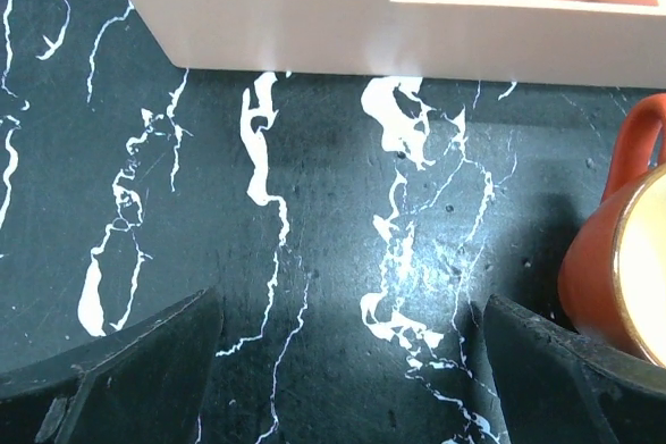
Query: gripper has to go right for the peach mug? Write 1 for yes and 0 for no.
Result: 1
